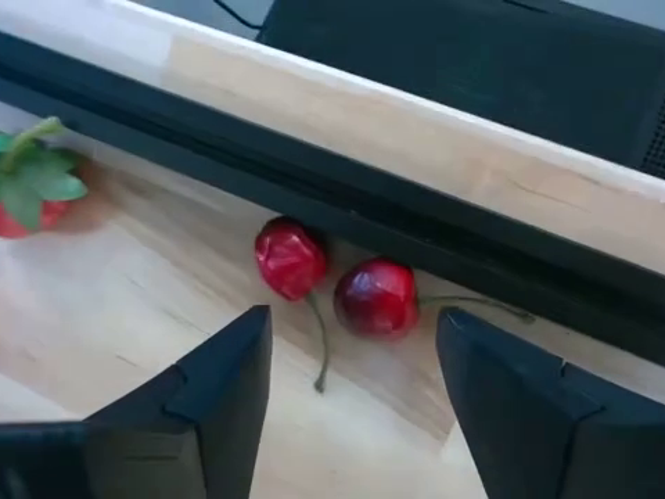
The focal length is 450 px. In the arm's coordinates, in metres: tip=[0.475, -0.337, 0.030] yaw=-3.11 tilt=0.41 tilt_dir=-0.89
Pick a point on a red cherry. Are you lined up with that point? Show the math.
Red cherry: at (376, 295)
Spot straight below the gripper: (374, 318)
Gap right in the picture ≈ 0.001 m
Gap up in the picture ≈ 0.006 m
Picture right, in the arm's axes = (cos(yaw), sin(yaw)) = (cos(-3.11), sin(-3.11)) = (-1.000, -0.032)
Picture up, in the arm's axes = (-sin(yaw), cos(yaw)) = (0.032, -1.000)
Move = gap right × picture right + gap up × picture up = 0.001 × (-1.000, -0.032) + 0.006 × (0.032, -1.000) = (-0.001, -0.006) m
Target = tip + move = (0.475, -0.337) + (-0.001, -0.006) = (0.474, -0.343) m
Distance to move = √((-0.001)² + (-0.006)²) = 0.006 m
Lined up (within 0.02 m)? 0.006 < 0.02, so yes
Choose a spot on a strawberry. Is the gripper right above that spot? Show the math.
Strawberry: at (10, 187)
Spot straight below the gripper: (374, 318)
Gap right in the picture ≈ -0.105 m
Gap up in the picture ≈ 0.035 m
Picture right, in the arm's axes = (cos(yaw), sin(yaw)) = (cos(-3.11), sin(-3.11)) = (-1.000, -0.032)
Picture up, in the arm's axes = (-sin(yaw), cos(yaw)) = (0.032, -1.000)
Move = gap right × picture right + gap up × picture up = -0.105 × (-1.000, -0.032) + 0.035 × (0.032, -1.000) = (0.106, -0.032) m
Target = tip + move = (0.475, -0.337) + (0.106, -0.032) = (0.581, -0.369) m
Distance to move = √(0.106² + (-0.032)²) = 0.111 m
Lined up (within 0.02 m)? 0.111 ≥ 0.02, so no
